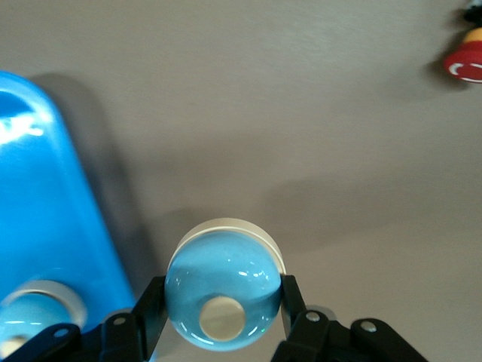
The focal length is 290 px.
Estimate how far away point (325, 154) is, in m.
0.23
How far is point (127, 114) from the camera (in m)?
0.22
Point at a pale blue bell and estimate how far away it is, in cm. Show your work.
Position in the image: (224, 290)
Edges: (165, 276), (281, 292)
Size in the image = sqrt((281 - 165)^2 + (292 - 276)^2) = 117 px
Physical size: about 5.5 cm
Depth = focal length * physical size / size in the image = 290 * 5.5 / 117 = 13.6 cm
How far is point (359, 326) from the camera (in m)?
0.10
